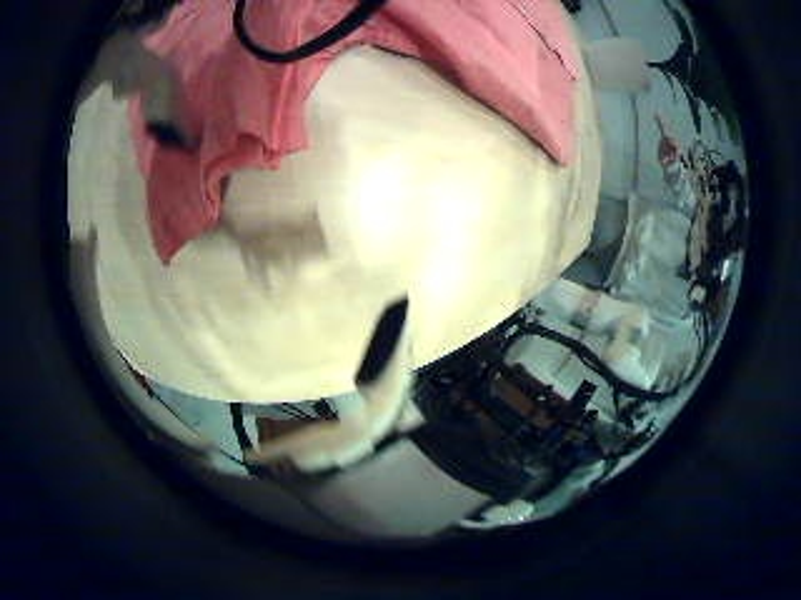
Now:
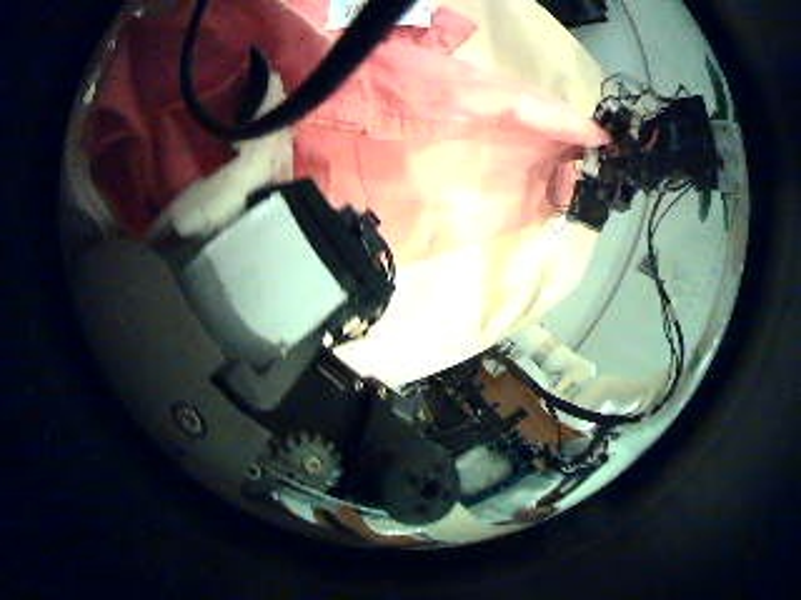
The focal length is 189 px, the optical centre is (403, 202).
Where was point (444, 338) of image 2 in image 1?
[483, 253]
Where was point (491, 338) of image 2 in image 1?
[529, 284]
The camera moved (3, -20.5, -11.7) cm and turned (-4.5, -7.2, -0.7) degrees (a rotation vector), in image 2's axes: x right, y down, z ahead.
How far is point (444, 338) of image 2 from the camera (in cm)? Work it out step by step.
Match in image 1: (483, 253)
Lens distortion: too large to triangulate
Estimated depth ≈ 28.9 cm
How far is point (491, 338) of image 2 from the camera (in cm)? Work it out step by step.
Match in image 1: (529, 284)
Lens distortion: too large to triangulate
Estimated depth ≈ 36.2 cm
